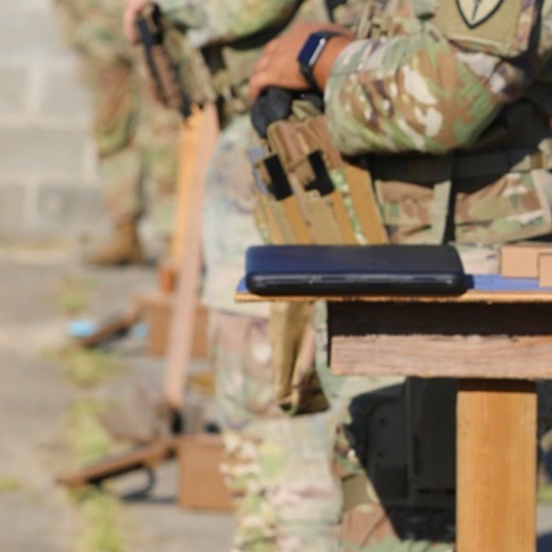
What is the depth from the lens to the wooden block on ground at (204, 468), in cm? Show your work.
Edges: (204, 432), (204, 510)
Real size across the line of sight ≈ 25.9 cm
Size in pixels = 510 - 432 = 78 px
Focal length ≈ 5450 px
Distance = focal length * real size / size in pixels = 5450 * 25.9 / 78 = 1809.7 cm
